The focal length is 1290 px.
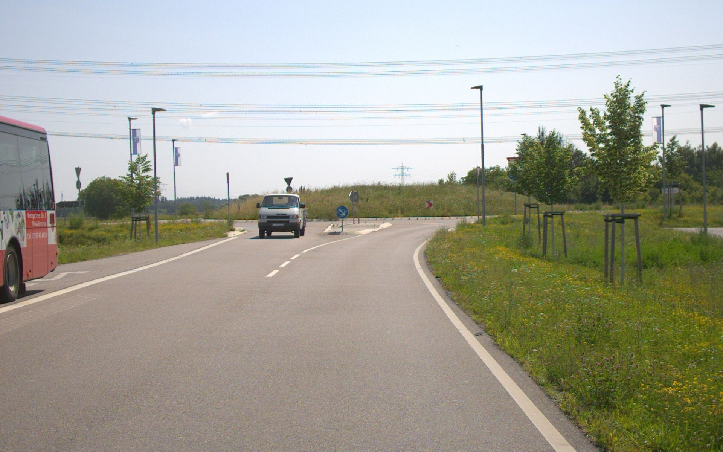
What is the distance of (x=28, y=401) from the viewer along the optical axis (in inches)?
385

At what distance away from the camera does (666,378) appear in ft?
32.8

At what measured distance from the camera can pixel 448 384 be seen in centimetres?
1067

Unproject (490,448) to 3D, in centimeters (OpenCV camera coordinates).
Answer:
(81, 139, 797)

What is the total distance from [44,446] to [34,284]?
1373 cm

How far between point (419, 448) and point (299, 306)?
1084 centimetres

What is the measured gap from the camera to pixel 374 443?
26.5 feet

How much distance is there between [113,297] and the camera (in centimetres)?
2051

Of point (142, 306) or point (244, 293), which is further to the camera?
point (244, 293)

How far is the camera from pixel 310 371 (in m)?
11.5

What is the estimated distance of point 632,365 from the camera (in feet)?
37.6

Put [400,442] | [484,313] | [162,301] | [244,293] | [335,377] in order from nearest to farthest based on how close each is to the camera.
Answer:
[400,442] → [335,377] → [484,313] → [162,301] → [244,293]

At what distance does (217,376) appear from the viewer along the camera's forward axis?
36.5 ft

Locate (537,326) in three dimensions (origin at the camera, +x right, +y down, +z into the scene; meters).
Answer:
(2.03, 1.19, 14.72)

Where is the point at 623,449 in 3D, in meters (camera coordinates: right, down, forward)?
(1.61, 1.38, 7.82)

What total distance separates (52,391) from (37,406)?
0.76m

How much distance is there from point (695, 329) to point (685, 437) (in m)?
5.29

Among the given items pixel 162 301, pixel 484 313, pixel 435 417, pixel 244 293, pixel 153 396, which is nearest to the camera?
pixel 435 417

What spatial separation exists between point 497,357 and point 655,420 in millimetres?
4075

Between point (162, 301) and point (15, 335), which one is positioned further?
point (162, 301)

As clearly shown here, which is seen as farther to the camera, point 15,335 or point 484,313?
point 484,313

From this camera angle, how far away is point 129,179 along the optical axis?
54345mm

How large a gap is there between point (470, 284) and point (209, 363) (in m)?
11.9
